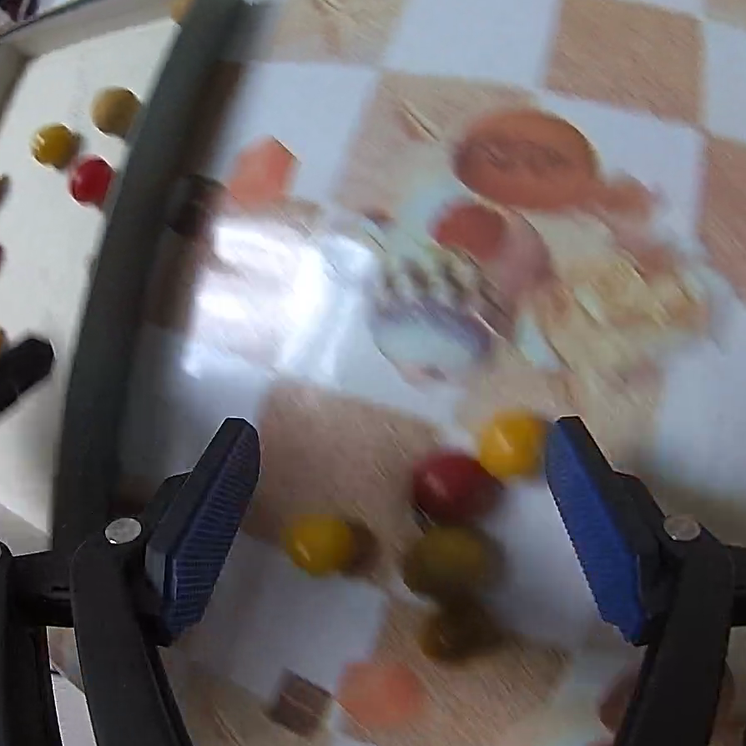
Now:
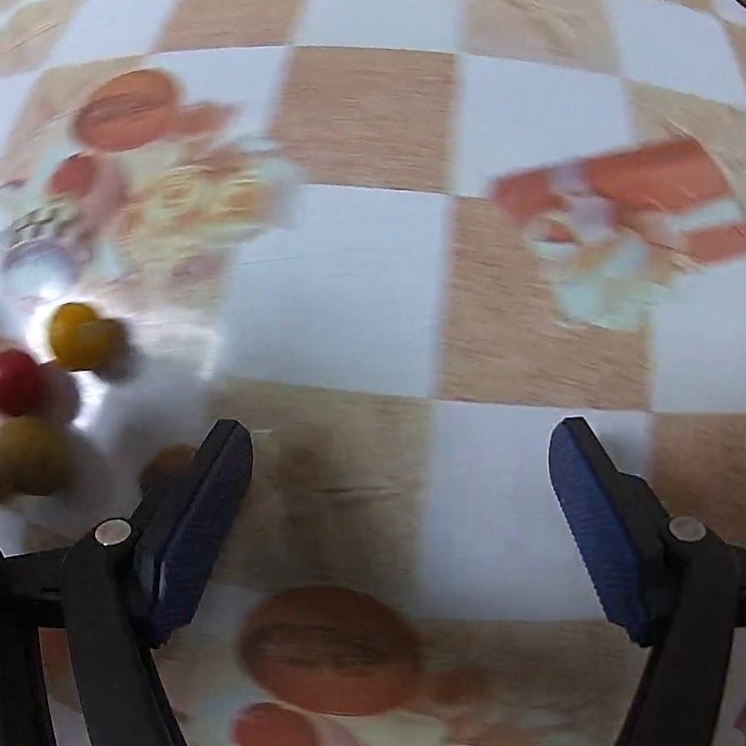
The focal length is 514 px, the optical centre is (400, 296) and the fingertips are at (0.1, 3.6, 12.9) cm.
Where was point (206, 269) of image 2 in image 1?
[649, 380]
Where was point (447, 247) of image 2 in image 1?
out of view
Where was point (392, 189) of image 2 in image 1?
out of view
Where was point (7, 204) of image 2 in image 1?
[366, 240]
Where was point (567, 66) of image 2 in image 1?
out of view
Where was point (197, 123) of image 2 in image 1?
[621, 202]
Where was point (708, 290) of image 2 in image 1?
out of view
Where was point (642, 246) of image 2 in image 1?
out of view
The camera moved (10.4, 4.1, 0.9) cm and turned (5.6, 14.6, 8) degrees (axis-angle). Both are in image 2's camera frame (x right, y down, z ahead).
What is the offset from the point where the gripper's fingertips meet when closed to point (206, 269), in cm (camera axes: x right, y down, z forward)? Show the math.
Same point in image 1: (649, 380)
Lens distortion: too large to triangulate
Estimated depth ≈ 15.4 cm
Right of the camera ≈ -6.1 cm
Down from the camera ≈ -0.9 cm
Offset = (right, down, depth) - fingertips = (-6.1, -0.9, 15.4) - (0.1, 3.6, 12.9) = (-6.2, -4.5, 2.5) cm
Between the fingers? no
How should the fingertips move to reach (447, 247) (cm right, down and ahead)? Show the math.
Same point in image 1: out of view, so can't triangulate
Estimated depth ≈ 15.5 cm
Right of the camera = (x - centre x) * depth / focal length = (447 - 400) * 15.5 / 514 = 1.4 cm
Down from the camera = (y - centre y) * depth / focal length = (247 - 296) * 15.5 / 514 = -1.5 cm
Offset = (right, down, depth) - fingertips = (1.4, -1.5, 15.5) - (0.1, 3.6, 12.9) = (1.3, -5.1, 2.6) cm
Between the fingers? no
